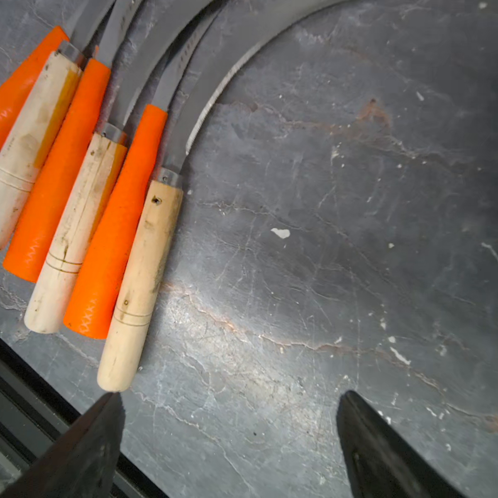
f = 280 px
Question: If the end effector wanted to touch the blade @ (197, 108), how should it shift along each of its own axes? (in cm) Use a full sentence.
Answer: The fingertips will meet the blade @ (197, 108) after a gripper-frame move of 2.3 cm left, 8.3 cm up and 13.4 cm forward.

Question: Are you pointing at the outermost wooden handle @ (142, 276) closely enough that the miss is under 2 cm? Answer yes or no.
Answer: no

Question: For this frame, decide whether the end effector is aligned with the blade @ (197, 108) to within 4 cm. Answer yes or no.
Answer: no

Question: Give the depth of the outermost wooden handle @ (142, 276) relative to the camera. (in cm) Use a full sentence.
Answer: By my estimate, the outermost wooden handle @ (142, 276) is 16.9 cm from the camera.

